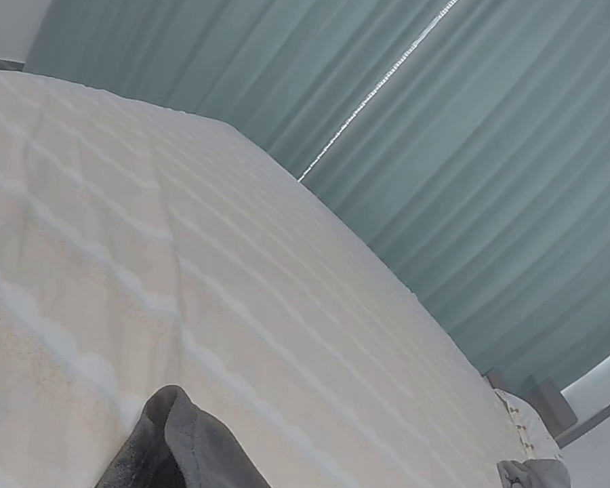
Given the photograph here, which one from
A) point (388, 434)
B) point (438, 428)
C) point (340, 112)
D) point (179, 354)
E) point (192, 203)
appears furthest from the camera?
point (340, 112)

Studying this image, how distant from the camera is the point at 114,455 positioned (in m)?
0.11

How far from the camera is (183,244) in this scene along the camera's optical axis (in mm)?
310

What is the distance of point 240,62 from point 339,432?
174.4 centimetres

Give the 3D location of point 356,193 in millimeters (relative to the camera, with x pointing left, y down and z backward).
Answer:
(-229, -225, -1673)

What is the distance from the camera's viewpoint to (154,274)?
23.9 centimetres

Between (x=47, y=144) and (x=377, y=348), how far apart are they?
1.582 feet

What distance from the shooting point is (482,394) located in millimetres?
1092

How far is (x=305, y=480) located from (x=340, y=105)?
5.363ft

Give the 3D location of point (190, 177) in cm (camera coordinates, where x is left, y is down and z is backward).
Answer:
(15.2, -9.7, -48.3)

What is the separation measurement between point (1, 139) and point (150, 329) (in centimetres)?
23.1

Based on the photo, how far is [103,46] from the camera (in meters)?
1.72

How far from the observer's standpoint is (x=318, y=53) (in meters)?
1.61

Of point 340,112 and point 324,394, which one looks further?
point 340,112

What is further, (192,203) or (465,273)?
(465,273)

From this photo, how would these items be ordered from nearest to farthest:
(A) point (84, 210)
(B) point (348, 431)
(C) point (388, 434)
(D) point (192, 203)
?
(A) point (84, 210)
(B) point (348, 431)
(C) point (388, 434)
(D) point (192, 203)

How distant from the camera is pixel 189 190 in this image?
43.8 centimetres

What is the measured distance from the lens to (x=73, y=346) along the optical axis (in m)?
0.14

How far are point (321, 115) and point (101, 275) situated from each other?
1585mm

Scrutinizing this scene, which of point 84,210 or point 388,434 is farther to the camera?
point 388,434

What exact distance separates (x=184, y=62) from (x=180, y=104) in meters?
0.21

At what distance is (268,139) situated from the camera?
1.70m

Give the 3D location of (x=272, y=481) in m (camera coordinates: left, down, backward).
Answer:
(0.011, 0.135, -0.175)
